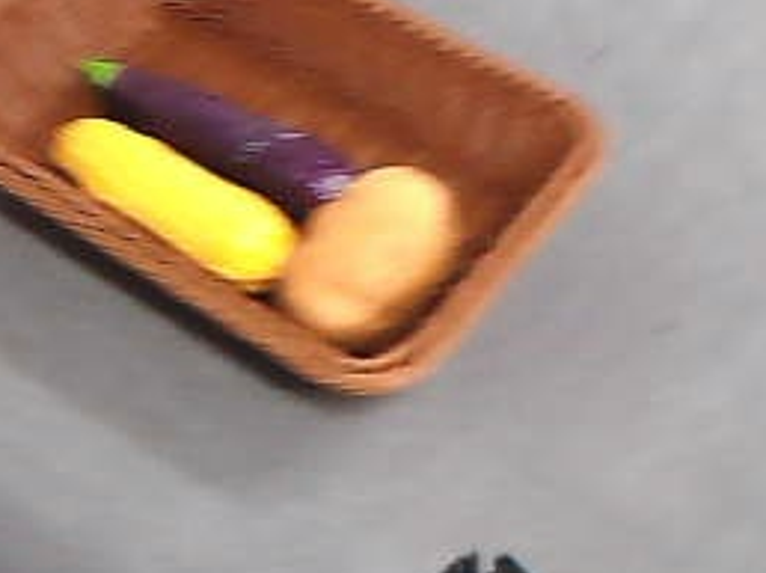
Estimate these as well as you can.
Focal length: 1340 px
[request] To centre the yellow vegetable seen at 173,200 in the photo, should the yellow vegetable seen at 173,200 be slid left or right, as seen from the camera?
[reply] Right.
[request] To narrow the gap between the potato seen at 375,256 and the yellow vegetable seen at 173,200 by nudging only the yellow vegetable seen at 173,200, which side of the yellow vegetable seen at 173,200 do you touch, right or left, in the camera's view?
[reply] Left.
